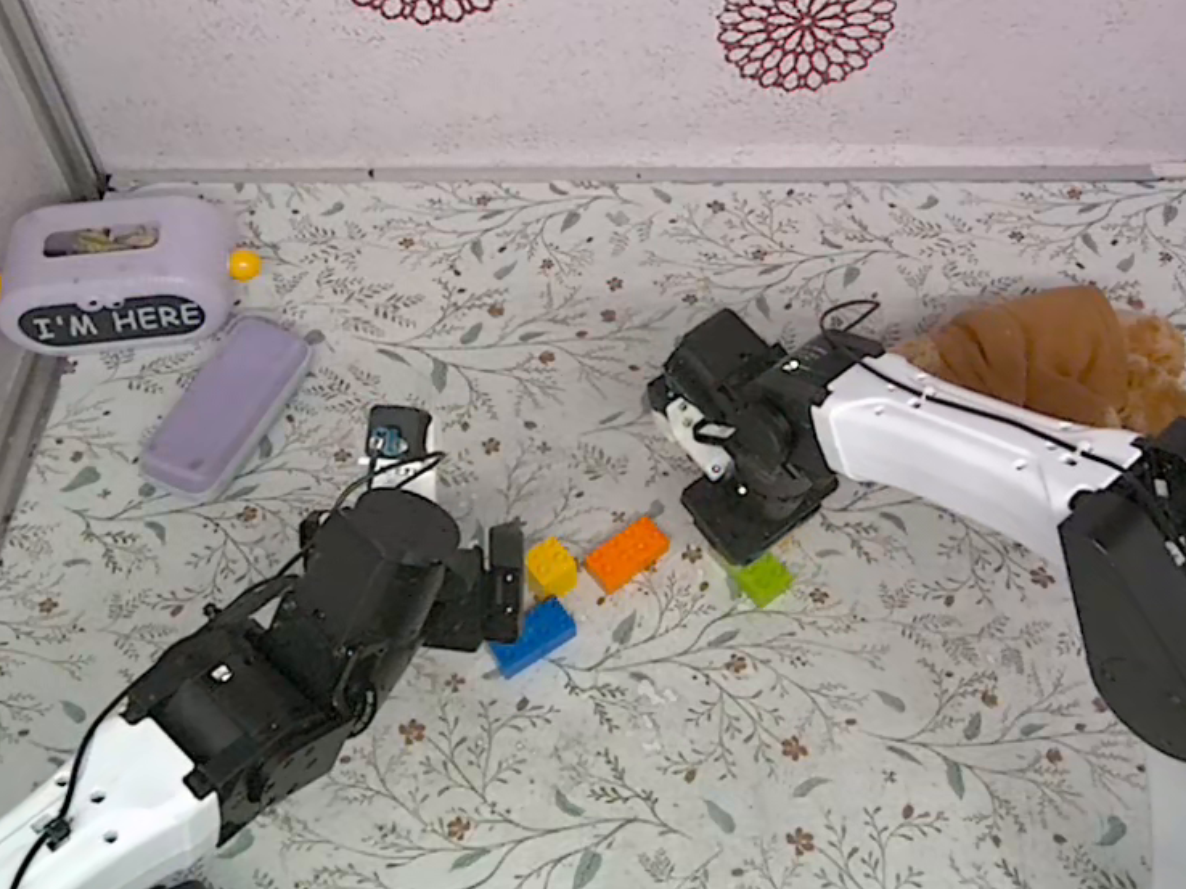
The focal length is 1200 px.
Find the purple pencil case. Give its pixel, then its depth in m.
(212, 426), 1.011 m
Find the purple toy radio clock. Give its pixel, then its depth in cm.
(135, 270), 104.0 cm
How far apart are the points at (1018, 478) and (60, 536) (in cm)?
77.1
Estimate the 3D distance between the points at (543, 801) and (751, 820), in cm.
14.6
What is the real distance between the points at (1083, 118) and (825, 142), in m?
0.266
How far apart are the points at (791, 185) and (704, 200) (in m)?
0.096
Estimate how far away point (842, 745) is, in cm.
87.4
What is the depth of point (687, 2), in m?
1.135
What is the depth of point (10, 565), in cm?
96.4
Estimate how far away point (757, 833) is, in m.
0.836
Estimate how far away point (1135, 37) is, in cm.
116.1
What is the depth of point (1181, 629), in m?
0.511
